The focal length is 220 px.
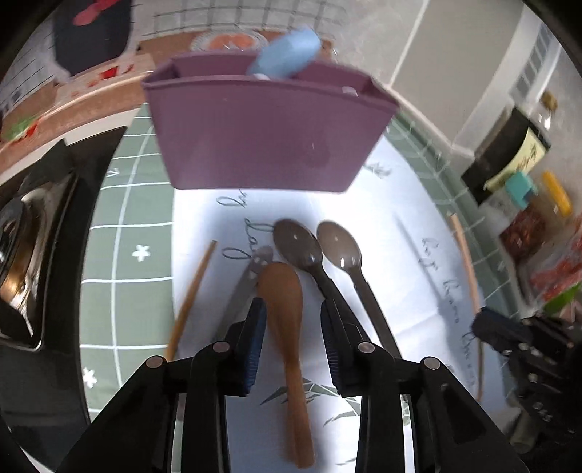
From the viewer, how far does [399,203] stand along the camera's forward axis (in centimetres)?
23.1

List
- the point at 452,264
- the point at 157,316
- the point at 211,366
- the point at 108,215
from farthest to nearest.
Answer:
1. the point at 452,264
2. the point at 108,215
3. the point at 157,316
4. the point at 211,366

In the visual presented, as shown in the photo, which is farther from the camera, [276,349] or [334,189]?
[334,189]

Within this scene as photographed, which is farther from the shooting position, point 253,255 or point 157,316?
point 253,255

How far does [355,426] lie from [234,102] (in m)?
0.229

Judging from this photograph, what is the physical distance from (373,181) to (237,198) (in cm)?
15.3

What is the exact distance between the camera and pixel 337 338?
3.30 inches

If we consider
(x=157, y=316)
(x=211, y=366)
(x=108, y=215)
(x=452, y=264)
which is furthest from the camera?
(x=452, y=264)

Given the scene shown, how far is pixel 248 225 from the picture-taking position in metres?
0.177

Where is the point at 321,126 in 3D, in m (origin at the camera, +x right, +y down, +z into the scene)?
(0.021, -0.085, 0.142)

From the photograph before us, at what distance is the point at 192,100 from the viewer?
0.108m

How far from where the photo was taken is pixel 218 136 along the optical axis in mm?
139

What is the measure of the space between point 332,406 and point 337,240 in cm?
13.0

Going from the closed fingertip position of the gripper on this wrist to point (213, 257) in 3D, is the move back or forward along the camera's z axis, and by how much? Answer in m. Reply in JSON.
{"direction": "forward", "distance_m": 0.027}

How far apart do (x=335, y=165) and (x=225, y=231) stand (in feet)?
0.353

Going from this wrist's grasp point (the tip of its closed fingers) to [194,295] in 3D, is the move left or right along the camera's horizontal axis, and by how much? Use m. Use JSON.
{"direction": "left", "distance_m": 0.066}

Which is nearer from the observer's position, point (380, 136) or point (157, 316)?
point (157, 316)

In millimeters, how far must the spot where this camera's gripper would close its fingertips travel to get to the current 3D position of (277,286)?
22

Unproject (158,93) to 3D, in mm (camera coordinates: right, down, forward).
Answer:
(-83, -94, 96)

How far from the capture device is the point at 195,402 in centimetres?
4.9

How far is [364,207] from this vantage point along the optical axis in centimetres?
21.4

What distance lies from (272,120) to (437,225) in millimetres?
221

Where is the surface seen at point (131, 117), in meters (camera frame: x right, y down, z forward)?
(-0.241, -0.192, 0.229)

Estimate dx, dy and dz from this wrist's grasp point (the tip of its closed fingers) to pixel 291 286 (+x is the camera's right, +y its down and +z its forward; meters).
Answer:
(0.000, -0.007, 0.019)

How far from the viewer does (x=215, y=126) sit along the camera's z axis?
0.130m

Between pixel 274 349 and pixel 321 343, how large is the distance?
32 mm

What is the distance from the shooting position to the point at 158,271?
142mm
